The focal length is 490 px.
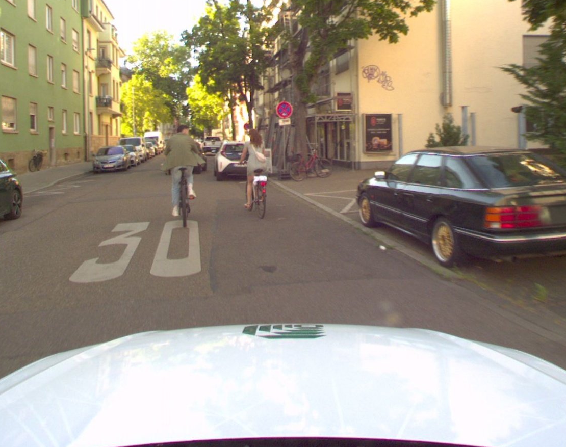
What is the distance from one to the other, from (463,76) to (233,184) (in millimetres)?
11216

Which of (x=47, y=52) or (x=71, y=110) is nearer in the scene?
(x=47, y=52)

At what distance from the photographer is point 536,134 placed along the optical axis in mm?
9991

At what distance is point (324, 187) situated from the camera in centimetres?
1502

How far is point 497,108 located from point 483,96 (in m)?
1.07

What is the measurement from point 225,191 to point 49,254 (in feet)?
26.3

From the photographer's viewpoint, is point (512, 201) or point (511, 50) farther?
point (511, 50)

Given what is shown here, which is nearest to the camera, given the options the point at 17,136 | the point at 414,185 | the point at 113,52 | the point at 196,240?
the point at 414,185

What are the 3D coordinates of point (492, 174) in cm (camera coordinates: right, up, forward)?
(239, 56, 566)

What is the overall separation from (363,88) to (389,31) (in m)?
2.59

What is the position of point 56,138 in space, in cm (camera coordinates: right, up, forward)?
(-1347, 500, 2877)

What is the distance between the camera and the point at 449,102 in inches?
795

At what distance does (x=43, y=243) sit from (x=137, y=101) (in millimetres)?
68074

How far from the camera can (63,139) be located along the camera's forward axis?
31.2 m

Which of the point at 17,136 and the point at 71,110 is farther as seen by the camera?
the point at 71,110

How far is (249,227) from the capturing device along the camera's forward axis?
8.93m

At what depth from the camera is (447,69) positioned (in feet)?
65.0

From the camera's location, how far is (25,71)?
23724mm

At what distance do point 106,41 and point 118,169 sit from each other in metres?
21.5

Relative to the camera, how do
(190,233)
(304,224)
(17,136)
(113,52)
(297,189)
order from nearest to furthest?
(190,233) < (304,224) < (297,189) < (17,136) < (113,52)

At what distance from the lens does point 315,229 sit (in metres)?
8.63

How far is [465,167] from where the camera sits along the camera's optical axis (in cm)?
598

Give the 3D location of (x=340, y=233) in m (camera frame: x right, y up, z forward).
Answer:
(0.95, -0.13, 8.25)
